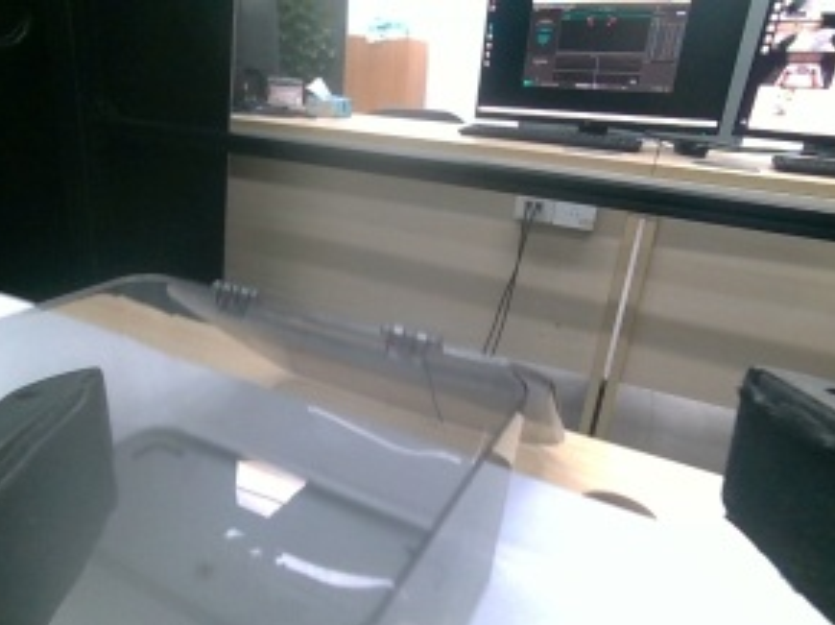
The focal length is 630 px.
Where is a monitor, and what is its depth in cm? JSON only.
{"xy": [594, 64], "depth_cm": 153.5}
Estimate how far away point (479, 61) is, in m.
1.658
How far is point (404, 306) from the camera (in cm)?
161.4
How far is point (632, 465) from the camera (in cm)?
41.8
